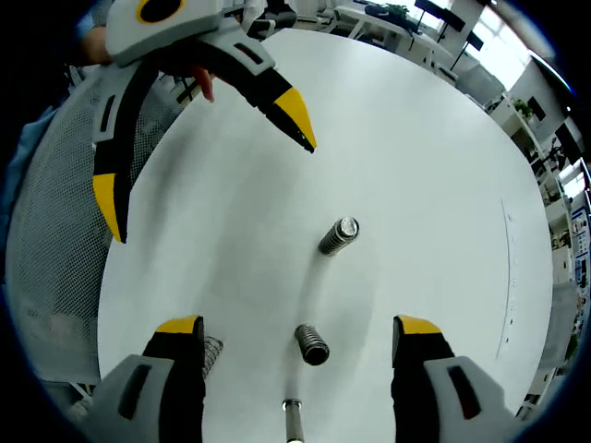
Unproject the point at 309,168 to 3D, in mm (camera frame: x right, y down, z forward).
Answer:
(11, -61, 193)

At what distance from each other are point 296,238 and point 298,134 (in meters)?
0.087

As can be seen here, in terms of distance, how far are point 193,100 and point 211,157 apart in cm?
14.0

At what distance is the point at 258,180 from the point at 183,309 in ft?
0.468

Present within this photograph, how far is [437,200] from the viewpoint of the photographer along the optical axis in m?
0.198

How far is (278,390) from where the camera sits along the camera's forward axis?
5.01 inches

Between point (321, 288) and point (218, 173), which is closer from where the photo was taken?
point (321, 288)

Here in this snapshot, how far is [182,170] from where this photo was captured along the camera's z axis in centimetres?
18.2

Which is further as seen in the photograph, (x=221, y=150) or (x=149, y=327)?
(x=221, y=150)

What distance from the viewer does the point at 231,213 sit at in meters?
0.172

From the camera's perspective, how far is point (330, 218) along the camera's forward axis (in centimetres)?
17.9

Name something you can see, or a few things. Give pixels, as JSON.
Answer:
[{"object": "mesh chair", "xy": [55, 232]}]

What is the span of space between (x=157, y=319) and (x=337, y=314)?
17.0cm

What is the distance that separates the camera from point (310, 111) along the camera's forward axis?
221 millimetres

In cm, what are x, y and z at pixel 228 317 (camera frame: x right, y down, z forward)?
(-6.0, 7.6, 14.5)

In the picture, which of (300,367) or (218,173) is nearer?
(300,367)

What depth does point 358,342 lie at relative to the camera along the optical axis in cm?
14.6

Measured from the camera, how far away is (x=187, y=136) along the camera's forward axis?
0.197m
